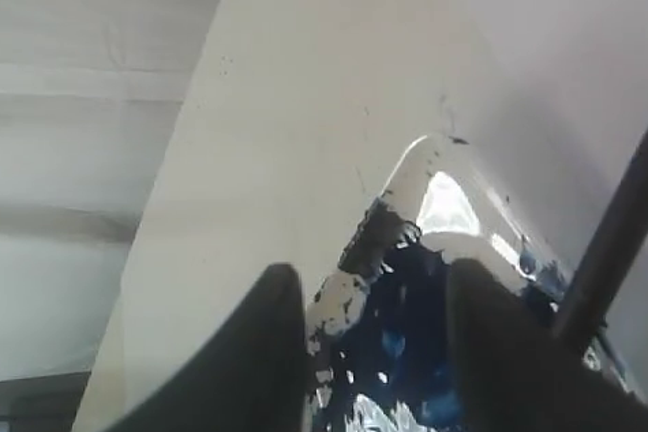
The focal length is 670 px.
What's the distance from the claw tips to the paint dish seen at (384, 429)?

About 0.214 m straight-line.

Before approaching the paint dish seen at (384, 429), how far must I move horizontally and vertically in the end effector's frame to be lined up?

Go 0.011 m right and 0.160 m down.

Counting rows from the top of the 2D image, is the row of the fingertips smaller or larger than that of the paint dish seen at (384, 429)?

The row number is smaller for the fingertips.

